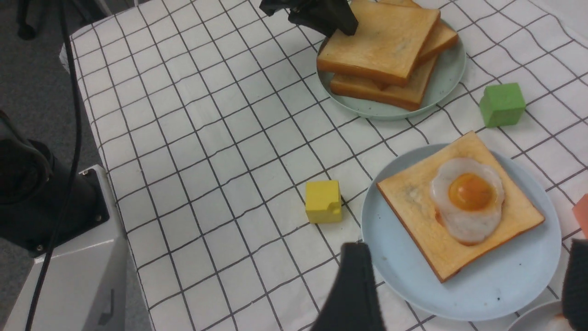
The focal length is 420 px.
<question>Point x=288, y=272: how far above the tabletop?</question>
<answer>0 millimetres</answer>
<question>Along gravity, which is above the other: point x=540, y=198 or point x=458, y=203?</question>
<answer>Point x=458, y=203</answer>
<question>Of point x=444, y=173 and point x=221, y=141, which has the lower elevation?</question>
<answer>Point x=221, y=141</answer>
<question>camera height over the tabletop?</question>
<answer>423 millimetres</answer>
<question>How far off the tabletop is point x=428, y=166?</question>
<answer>32 millimetres</answer>
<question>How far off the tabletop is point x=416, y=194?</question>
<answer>26 millimetres</answer>
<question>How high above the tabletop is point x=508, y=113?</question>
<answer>24 millimetres</answer>
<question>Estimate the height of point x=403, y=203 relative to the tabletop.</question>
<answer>24 millimetres</answer>
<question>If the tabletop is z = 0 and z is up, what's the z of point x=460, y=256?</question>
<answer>19 millimetres</answer>
